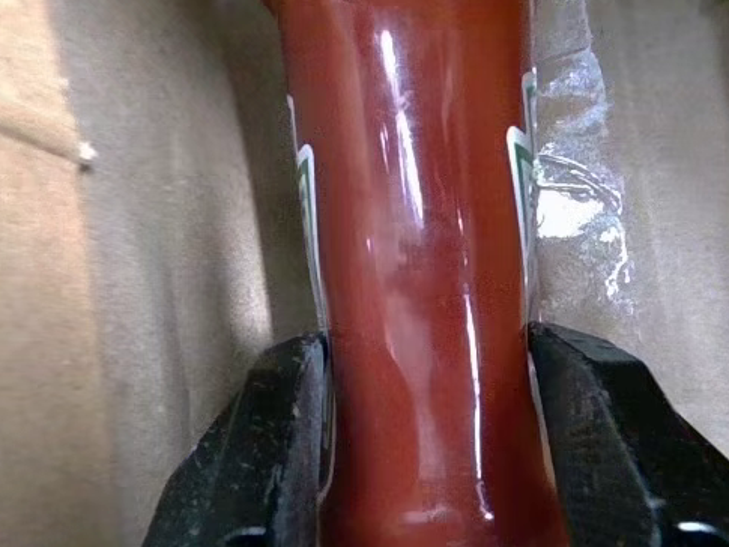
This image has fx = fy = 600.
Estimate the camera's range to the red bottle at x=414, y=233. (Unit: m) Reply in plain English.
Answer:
The camera is separated from the red bottle at x=414, y=233 by 0.089 m.
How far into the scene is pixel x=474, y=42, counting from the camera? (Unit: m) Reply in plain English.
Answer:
Seen from the camera, pixel x=474, y=42 lies at a depth of 0.089 m.
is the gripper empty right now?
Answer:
No, there's something between the fingers
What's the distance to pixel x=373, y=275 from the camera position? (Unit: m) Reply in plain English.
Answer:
Pixel x=373, y=275 is at a depth of 0.091 m.
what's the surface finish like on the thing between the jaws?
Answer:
Smooth and glossy, with bright reflections
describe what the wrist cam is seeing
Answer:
A shiny red bottle with white and green label edges sits between two black gripper fingers. Behind it is brown cardboard, with a glossy strip of clear tape on the right side.
